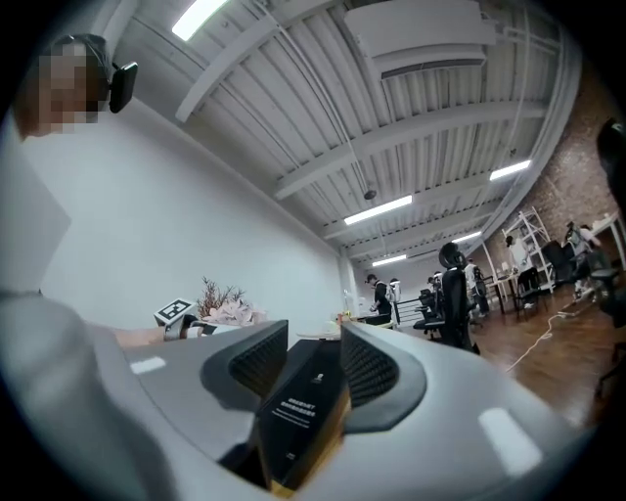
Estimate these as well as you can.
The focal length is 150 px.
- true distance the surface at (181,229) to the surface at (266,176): 1.55 m.
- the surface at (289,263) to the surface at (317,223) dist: 1.48 m.
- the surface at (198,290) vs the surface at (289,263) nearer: The surface at (198,290).
